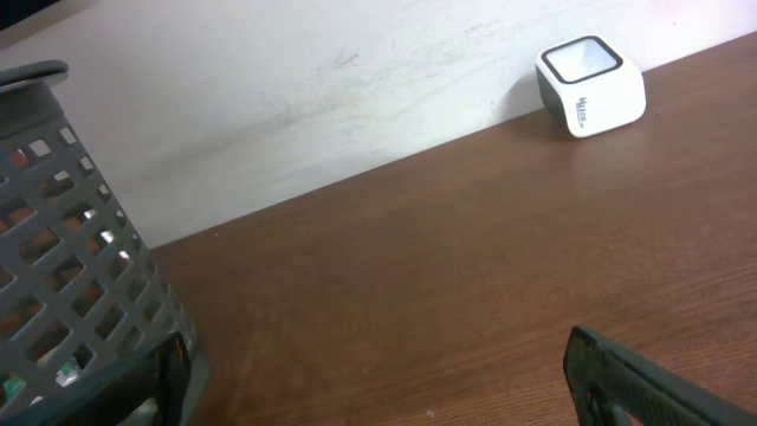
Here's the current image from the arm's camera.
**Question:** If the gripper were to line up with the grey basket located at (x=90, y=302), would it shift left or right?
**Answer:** Left.

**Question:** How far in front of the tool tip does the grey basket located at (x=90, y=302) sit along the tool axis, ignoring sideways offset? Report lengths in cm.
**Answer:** 11.6 centimeters.

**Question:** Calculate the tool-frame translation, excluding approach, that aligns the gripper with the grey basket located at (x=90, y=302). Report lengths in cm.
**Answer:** Left by 17.8 centimeters; down by 8.0 centimeters.

